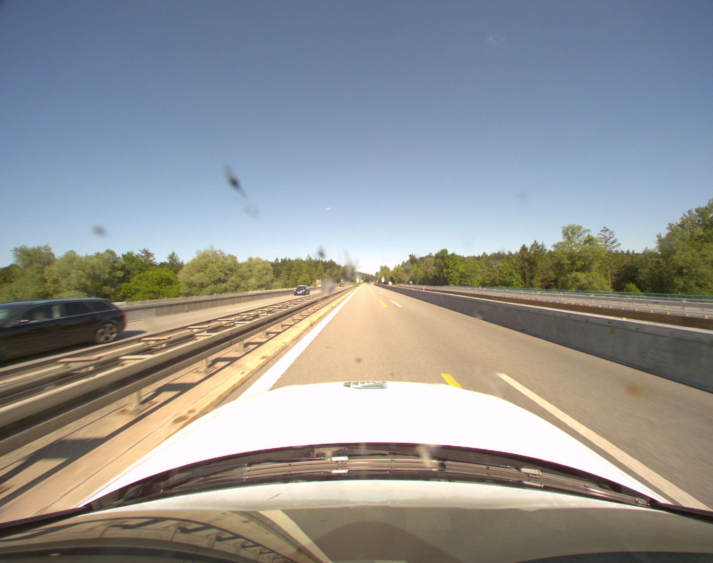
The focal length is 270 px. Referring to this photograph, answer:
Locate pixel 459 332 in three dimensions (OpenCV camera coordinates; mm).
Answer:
(2848, 1504, 7754)

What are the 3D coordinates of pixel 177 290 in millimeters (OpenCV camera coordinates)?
(-42391, 2403, 61486)

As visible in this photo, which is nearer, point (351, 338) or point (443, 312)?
point (351, 338)

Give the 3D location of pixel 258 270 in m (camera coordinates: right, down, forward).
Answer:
(-23.49, -2.08, 60.91)

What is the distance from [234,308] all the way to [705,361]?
20359 millimetres

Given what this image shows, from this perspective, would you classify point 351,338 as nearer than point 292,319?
Yes

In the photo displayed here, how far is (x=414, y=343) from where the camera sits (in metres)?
6.50

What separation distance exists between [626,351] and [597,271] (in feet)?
282

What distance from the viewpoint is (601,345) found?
5284 millimetres

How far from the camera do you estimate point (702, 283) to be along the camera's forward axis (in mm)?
64215

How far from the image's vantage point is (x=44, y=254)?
54.6m

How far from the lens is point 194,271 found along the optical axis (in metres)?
59.1

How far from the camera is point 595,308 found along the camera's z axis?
1176cm

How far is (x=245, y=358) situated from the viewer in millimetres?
4972

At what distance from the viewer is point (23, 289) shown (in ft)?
174

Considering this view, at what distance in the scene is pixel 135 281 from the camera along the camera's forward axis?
204ft

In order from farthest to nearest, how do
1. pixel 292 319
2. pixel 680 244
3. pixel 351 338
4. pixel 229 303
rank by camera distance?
1. pixel 680 244
2. pixel 229 303
3. pixel 292 319
4. pixel 351 338

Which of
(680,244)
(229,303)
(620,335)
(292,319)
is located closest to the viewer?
(620,335)

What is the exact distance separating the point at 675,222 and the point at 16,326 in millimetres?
117478

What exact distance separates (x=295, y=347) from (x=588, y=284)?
88.9m

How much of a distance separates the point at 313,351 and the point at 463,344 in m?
3.44

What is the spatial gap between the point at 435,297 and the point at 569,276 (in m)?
72.6

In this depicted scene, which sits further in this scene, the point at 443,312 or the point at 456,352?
the point at 443,312
